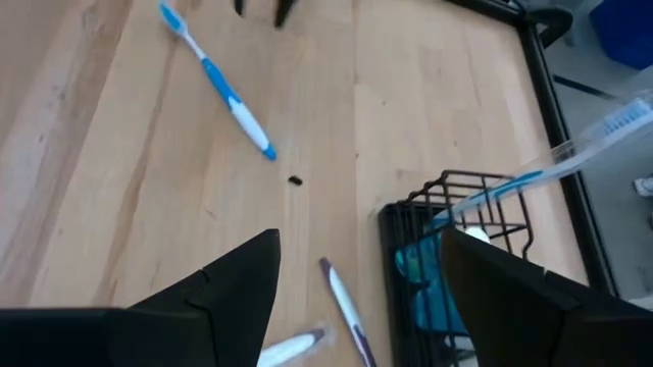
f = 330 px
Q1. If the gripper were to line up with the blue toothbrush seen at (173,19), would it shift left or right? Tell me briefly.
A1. Left, judging by the image.

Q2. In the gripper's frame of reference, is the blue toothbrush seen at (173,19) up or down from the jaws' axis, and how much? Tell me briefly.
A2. The gripper should go 94 mm up.

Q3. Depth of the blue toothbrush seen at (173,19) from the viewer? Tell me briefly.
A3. Maybe 311 mm.

